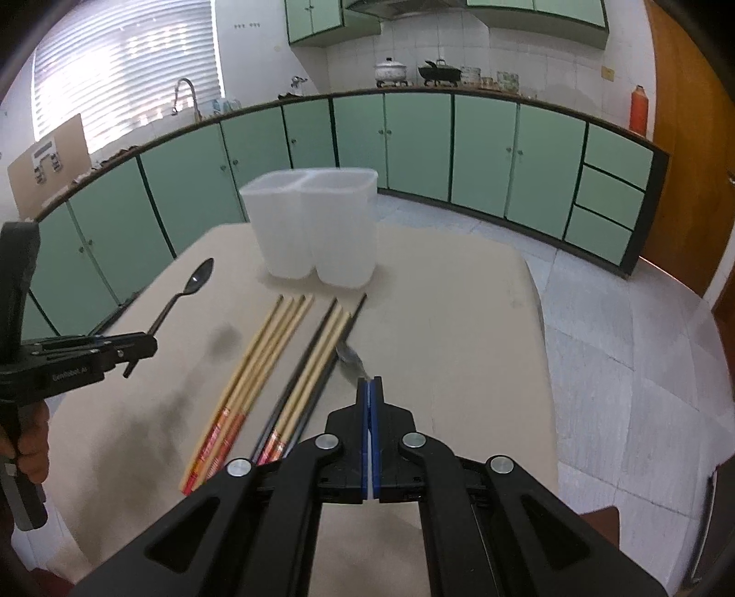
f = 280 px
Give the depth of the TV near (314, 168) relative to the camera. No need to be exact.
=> no TV in view
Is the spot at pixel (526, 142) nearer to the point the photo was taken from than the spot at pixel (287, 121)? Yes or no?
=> yes
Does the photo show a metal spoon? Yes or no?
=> yes
